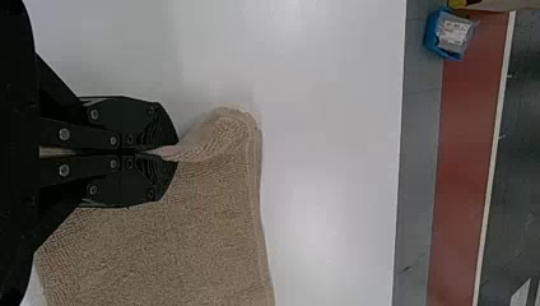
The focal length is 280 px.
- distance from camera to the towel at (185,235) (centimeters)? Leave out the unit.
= 24
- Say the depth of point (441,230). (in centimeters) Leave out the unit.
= 215
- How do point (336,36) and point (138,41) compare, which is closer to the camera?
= point (138,41)
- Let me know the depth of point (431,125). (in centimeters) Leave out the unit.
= 181
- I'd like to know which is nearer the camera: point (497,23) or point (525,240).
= point (497,23)
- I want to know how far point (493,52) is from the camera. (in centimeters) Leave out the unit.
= 208
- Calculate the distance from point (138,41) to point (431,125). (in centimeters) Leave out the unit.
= 200
